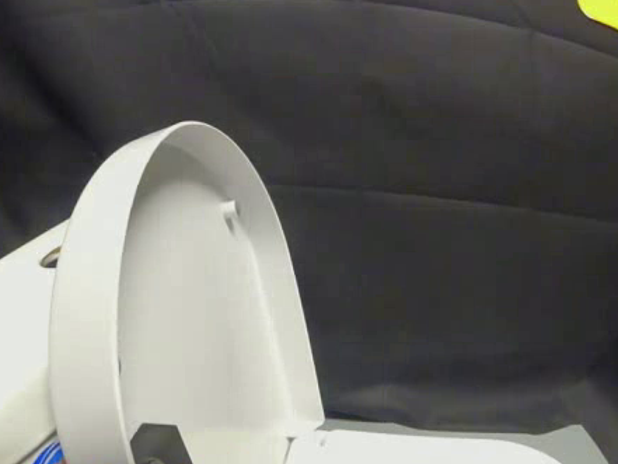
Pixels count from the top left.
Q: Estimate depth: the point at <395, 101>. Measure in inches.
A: 31.3 in
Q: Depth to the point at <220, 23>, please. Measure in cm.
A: 75.3 cm
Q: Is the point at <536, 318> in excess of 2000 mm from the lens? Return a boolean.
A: False
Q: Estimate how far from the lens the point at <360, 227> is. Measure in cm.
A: 87.7 cm
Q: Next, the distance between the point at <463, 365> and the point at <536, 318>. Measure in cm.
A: 20.7 cm
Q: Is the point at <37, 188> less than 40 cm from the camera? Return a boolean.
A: False
